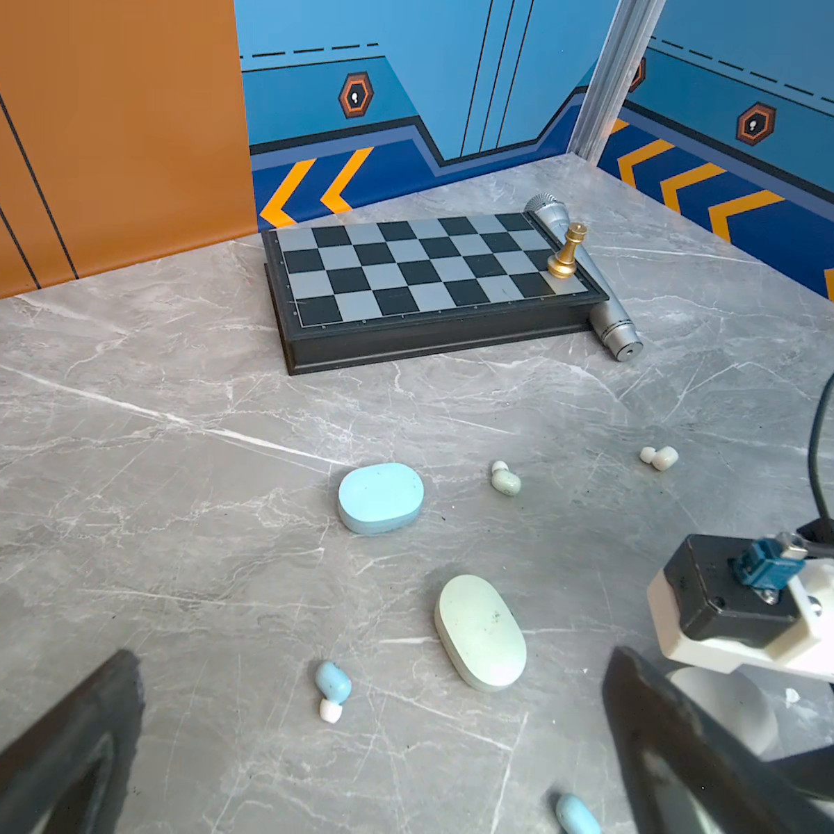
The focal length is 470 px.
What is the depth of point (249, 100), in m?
0.477
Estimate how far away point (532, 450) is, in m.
0.384
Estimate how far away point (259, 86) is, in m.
0.473
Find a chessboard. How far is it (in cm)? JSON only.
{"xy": [417, 282], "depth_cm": 44.8}
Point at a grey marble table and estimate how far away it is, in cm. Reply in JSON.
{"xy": [12, 470], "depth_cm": 33.1}
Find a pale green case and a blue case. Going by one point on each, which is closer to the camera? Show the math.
Pale green case: pixel (479, 631), depth ≈ 26.7 cm
Blue case: pixel (381, 497), depth ≈ 31.5 cm
Depths: 26.7 < 31.5
Closer to the camera: pale green case
